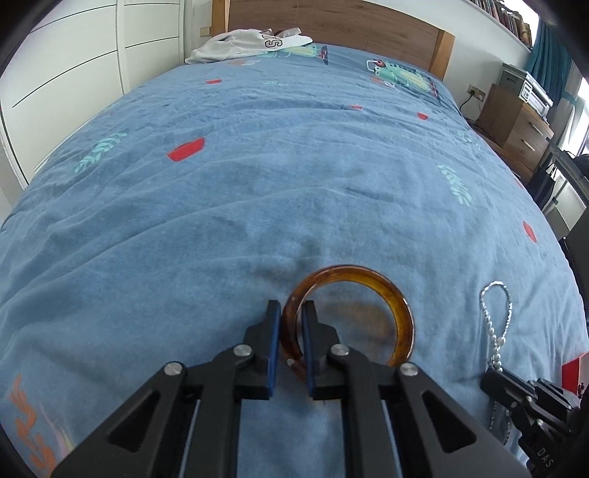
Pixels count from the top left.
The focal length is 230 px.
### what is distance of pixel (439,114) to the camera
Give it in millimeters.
536 millimeters

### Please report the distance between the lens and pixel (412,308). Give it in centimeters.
13.2 centimeters

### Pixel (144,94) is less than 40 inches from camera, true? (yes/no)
Yes

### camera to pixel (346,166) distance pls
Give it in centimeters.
21.5 centimeters

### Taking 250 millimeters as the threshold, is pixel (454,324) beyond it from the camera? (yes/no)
No

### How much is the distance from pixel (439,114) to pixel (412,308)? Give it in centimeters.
75.5 centimeters

